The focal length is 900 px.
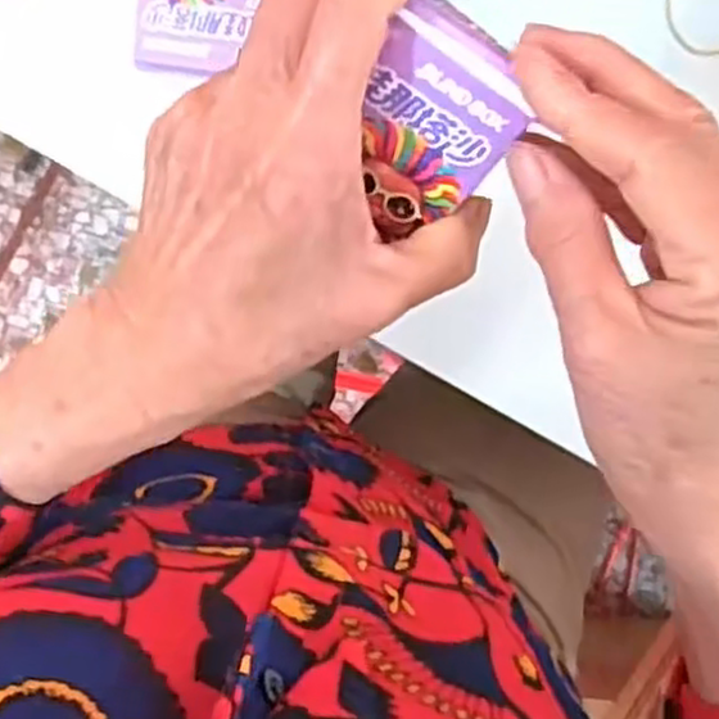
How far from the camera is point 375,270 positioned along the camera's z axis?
261mm

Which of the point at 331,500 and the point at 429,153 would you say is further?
the point at 331,500

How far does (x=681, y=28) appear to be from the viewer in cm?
45.1

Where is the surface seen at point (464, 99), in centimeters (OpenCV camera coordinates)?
(2.8, -7.0, 24.5)

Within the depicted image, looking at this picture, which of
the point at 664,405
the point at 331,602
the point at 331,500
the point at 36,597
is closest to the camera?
the point at 664,405

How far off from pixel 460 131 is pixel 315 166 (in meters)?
0.044

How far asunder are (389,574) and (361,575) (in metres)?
0.014

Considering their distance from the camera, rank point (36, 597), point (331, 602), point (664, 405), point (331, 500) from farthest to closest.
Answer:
point (331, 500), point (331, 602), point (36, 597), point (664, 405)

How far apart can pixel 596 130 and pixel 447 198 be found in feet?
0.181

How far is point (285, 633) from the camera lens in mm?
310

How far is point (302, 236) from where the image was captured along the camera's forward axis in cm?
24.7

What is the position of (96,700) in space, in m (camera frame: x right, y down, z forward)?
(-0.069, 0.090, 0.237)

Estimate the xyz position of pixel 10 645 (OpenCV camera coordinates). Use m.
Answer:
(-0.092, 0.075, 0.238)

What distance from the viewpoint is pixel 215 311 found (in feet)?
0.828

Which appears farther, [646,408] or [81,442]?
[81,442]

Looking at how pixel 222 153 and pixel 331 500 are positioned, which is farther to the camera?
pixel 331 500

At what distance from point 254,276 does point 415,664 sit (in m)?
0.156

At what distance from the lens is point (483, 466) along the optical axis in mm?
539

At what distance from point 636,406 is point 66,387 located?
0.526 feet

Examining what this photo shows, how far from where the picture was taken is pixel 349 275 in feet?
0.854

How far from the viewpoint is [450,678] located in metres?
0.316

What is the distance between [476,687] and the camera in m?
0.314

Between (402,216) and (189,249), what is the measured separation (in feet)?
0.216
